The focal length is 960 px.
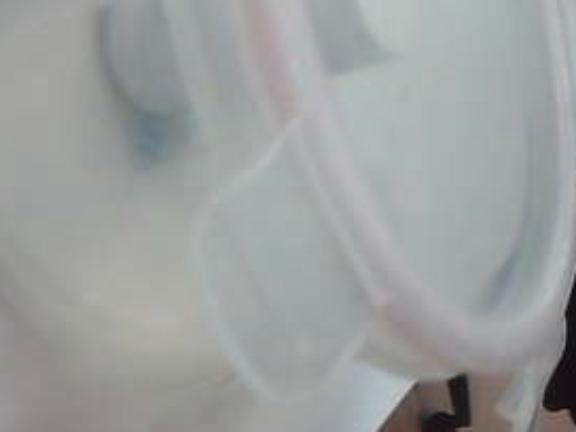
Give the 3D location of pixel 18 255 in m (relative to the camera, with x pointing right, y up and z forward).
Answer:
(-0.053, -0.008, 0.197)

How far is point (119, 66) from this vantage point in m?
0.230

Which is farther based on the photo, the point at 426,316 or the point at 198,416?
the point at 198,416

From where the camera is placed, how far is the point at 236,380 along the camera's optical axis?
0.252m

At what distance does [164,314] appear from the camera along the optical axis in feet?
0.760

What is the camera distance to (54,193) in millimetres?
207

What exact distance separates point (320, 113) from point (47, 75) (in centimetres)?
9.3

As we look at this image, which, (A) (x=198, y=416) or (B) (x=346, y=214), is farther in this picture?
(A) (x=198, y=416)

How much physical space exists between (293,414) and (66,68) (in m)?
0.115

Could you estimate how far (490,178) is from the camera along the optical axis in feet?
0.748

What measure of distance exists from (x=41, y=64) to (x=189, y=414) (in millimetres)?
88

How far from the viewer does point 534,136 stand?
0.814ft

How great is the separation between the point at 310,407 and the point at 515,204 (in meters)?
0.088

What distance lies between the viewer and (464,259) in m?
0.206

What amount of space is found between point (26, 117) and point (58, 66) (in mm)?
16

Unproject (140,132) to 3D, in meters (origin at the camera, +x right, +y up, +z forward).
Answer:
(-0.035, 0.020, 0.233)

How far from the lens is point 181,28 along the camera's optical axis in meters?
0.146

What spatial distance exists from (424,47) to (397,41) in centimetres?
1.5

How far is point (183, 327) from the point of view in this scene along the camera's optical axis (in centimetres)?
23.6

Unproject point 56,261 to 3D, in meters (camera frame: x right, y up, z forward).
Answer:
(-0.048, -0.009, 0.205)
